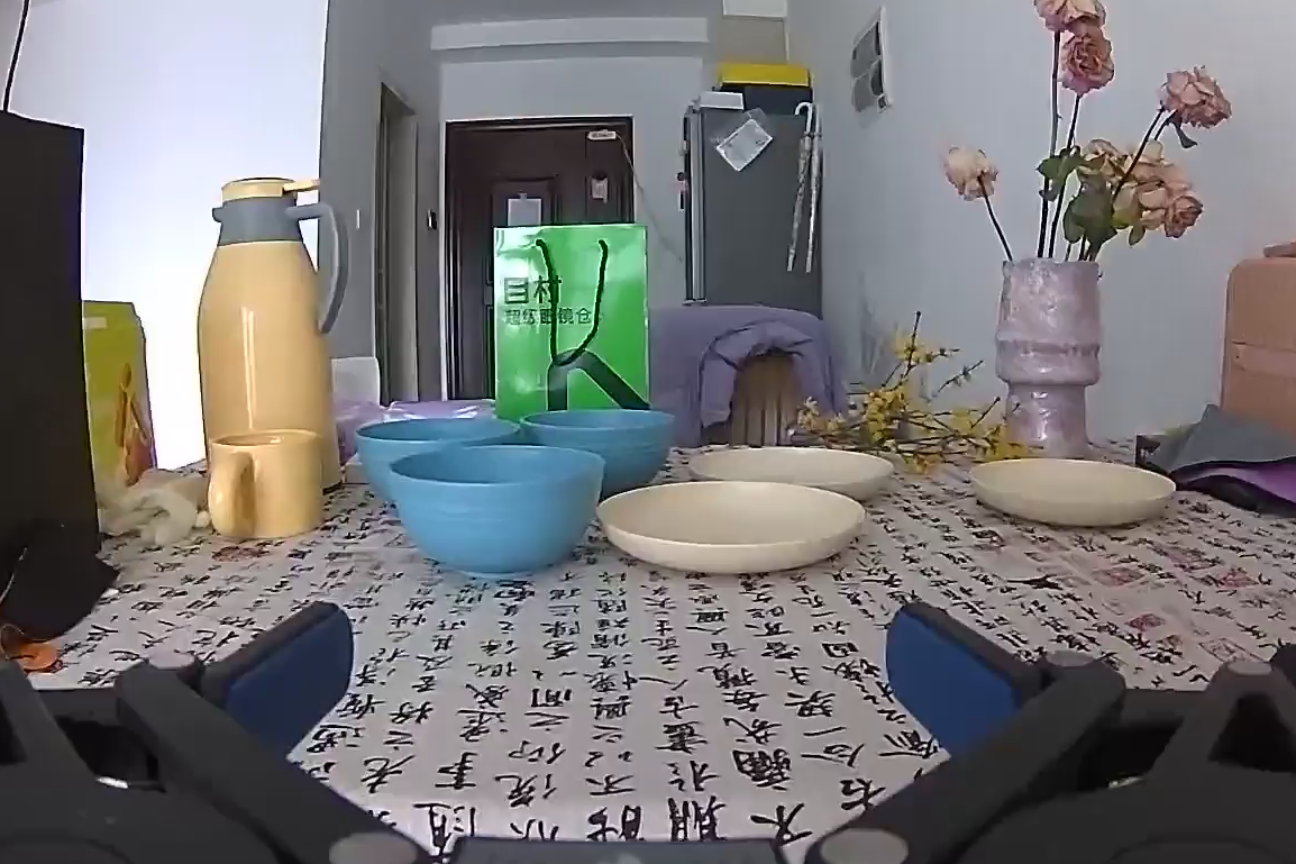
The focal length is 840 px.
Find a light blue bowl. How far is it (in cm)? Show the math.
Position in the image: (485, 509)
Opposite edges: (396, 510), (594, 510)
Span in the image = 594 - 396 = 198 px
Actual span: about 13.1 cm
Distance = focal length * actual span / span in the image = 840 * 13.1 / 198 = 55.6 cm
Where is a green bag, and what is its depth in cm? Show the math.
Position in the image: (572, 317)
Opposite edges: (493, 322), (647, 320)
Span in the image = sqrt((647 - 493)^2 + (322 - 320)^2) = 154 px
Actual span: about 17.4 cm
Distance = focal length * actual span / span in the image = 840 * 17.4 / 154 = 94.9 cm
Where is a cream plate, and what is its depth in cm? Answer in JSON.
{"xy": [715, 519], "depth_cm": 68.5}
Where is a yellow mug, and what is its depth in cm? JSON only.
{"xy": [266, 479], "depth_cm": 63.4}
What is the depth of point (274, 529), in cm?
64.0
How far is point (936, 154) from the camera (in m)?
2.191
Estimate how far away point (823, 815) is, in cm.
27.2
